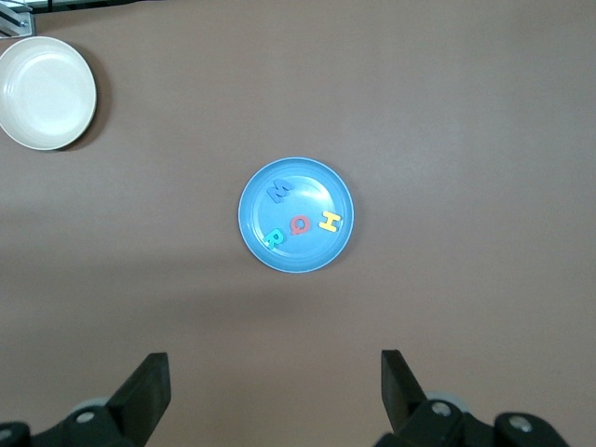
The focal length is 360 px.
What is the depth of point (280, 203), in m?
0.64
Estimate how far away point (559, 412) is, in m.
0.62
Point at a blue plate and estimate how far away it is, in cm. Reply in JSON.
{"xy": [316, 251], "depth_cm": 63.2}
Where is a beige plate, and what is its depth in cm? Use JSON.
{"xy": [47, 93], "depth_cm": 65.8}
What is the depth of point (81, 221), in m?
0.67
